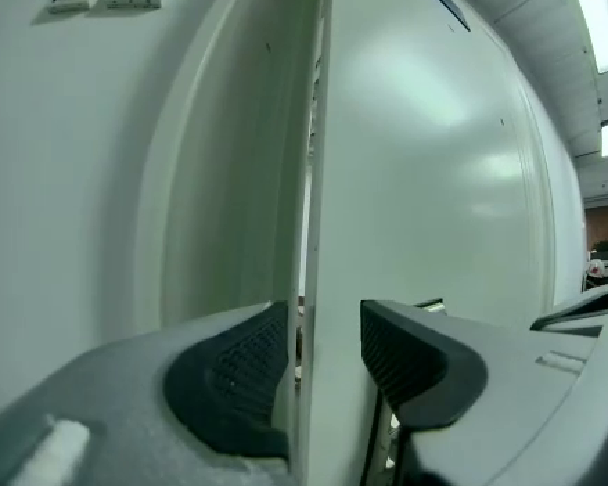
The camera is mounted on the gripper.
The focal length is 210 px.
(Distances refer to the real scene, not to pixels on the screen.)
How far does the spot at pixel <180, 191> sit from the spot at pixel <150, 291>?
Around 7.4 cm, point to point.

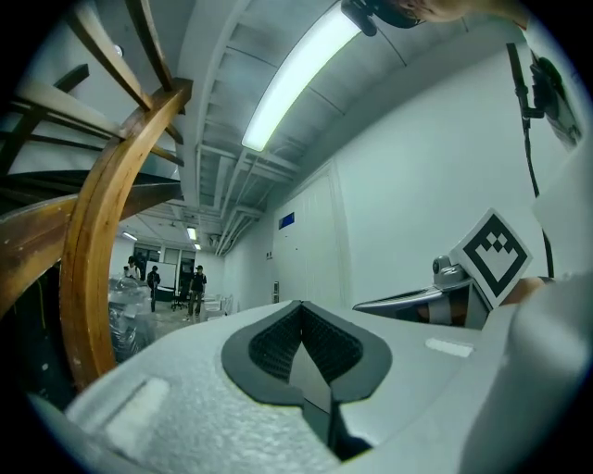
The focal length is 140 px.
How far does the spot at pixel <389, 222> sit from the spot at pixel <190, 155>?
Around 177.2 cm, point to point.

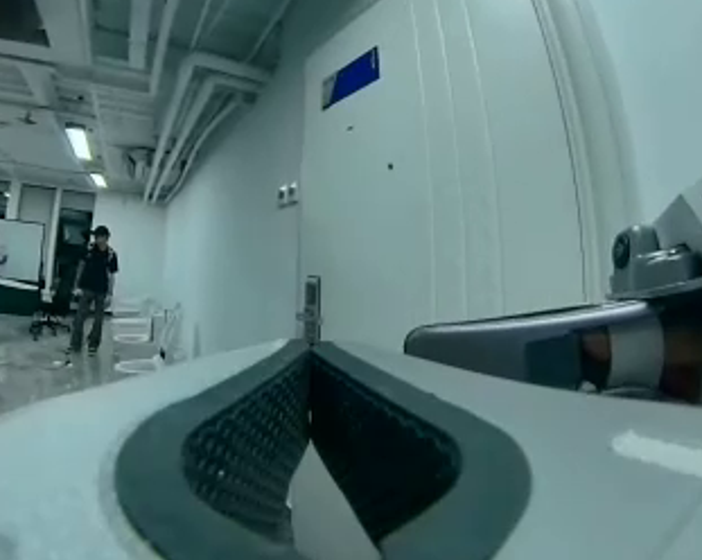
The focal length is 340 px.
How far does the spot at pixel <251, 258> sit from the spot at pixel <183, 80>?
Around 110.1 cm, point to point.

